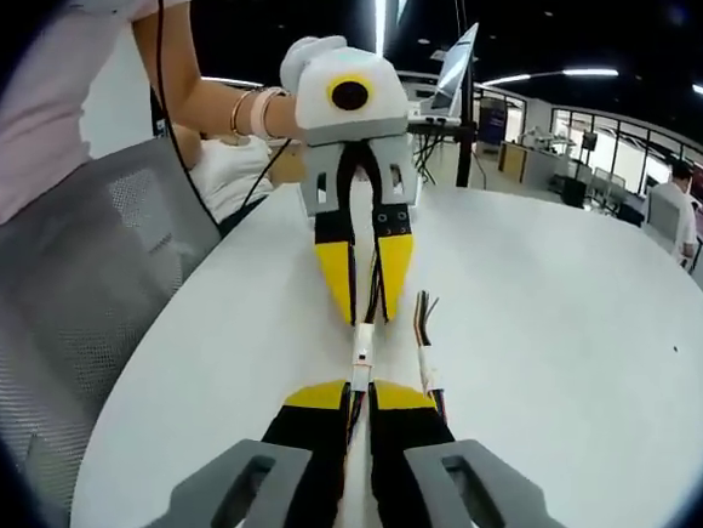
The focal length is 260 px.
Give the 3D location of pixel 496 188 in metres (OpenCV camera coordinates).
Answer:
(2.155, -1.136, 3.273)

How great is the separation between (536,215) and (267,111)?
50.9cm

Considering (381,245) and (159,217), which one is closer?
(381,245)

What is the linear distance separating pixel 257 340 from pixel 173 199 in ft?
0.697

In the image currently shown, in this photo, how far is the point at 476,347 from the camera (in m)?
0.166

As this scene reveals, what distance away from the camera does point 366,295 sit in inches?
8.61

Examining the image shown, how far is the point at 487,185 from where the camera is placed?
340.0 cm

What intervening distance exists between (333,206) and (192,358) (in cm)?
15.1

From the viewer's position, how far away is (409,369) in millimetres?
155

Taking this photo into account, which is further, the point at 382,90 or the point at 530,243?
the point at 530,243

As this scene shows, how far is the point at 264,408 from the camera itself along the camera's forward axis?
0.129 meters

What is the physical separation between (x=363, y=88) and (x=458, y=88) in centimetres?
41.4

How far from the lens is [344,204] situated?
0.167 meters

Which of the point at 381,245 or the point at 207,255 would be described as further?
the point at 207,255

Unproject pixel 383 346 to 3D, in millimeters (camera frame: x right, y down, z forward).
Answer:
(23, 58, 172)

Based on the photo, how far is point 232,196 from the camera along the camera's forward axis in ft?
2.520

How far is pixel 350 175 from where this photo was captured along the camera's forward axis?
0.611 feet

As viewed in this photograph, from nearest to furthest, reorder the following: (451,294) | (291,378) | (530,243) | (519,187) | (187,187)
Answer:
1. (291,378)
2. (451,294)
3. (187,187)
4. (530,243)
5. (519,187)

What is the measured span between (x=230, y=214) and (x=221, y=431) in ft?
2.501

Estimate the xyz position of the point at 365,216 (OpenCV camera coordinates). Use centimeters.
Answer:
(2.0, -6.9, 37.0)

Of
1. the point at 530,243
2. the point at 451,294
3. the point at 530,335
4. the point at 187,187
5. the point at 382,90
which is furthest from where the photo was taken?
the point at 530,243

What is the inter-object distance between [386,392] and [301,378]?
0.074 metres

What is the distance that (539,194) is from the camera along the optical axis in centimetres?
334.8
